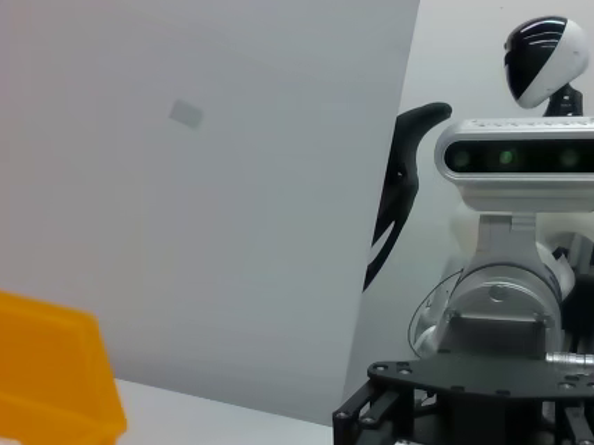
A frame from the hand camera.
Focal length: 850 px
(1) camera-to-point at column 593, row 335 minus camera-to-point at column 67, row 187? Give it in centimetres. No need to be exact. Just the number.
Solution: 104
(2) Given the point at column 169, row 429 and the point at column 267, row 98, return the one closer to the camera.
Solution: point at column 169, row 429
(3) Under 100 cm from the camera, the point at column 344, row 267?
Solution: Yes.
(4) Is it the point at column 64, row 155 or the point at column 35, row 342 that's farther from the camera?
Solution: point at column 64, row 155
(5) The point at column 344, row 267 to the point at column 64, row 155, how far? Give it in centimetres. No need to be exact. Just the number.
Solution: 29
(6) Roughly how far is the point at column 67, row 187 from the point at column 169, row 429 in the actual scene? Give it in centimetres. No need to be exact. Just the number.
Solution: 27
